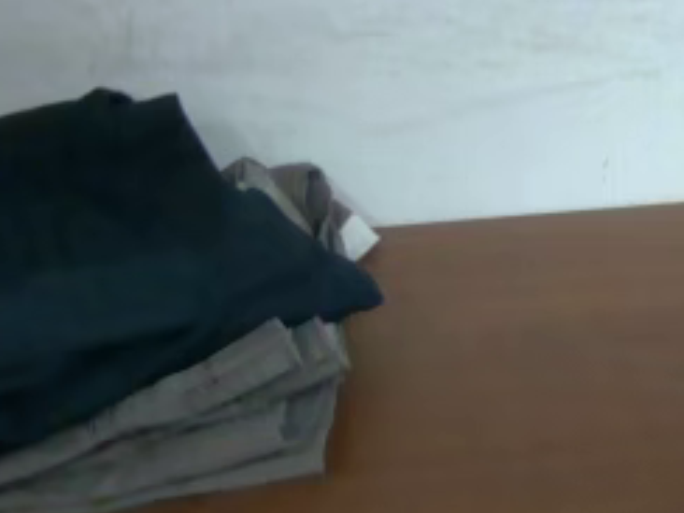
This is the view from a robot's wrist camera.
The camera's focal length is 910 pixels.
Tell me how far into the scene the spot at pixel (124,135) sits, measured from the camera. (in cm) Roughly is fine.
roughly 55 cm

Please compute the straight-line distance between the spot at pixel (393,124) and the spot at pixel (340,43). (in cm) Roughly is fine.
roughly 6 cm

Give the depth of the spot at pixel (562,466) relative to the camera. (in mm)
roughly 381 mm

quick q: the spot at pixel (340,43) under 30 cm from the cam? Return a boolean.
false

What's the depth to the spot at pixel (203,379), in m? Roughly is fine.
roughly 0.41 m

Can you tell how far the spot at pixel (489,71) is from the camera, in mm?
roughly 582 mm

